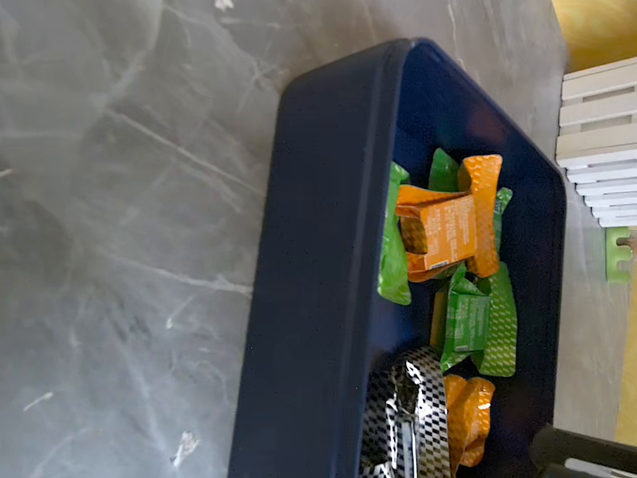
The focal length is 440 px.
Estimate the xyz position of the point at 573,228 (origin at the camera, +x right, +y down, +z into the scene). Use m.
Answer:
(0.288, -0.011, 0.468)

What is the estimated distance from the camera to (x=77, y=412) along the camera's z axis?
134 millimetres

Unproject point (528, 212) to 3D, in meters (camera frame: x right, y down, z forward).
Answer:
(0.140, -0.016, 0.278)

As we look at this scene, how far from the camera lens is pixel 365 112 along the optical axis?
15.0cm

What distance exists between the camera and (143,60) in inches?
5.93

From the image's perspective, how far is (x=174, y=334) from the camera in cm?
15.4

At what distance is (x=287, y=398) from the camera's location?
0.496 ft

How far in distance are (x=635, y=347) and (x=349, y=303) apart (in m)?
0.788

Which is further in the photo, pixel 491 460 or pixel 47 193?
pixel 491 460

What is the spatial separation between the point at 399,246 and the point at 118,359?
0.439 ft

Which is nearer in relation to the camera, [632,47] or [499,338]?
[499,338]

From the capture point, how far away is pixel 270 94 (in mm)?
185

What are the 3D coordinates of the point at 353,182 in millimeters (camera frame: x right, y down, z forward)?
(13, -18, 149)

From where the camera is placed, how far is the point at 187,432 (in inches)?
6.15

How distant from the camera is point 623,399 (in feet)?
2.220

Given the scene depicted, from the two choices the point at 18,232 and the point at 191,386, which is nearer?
the point at 18,232

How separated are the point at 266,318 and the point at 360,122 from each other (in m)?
0.075

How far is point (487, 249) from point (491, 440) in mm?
113

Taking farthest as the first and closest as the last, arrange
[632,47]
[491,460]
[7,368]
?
1. [632,47]
2. [491,460]
3. [7,368]

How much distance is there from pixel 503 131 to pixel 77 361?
0.208 m

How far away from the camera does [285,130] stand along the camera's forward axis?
18.1cm

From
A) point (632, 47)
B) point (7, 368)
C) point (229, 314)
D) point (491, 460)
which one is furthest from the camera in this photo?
point (632, 47)

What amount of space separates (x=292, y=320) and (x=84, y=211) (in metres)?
0.071
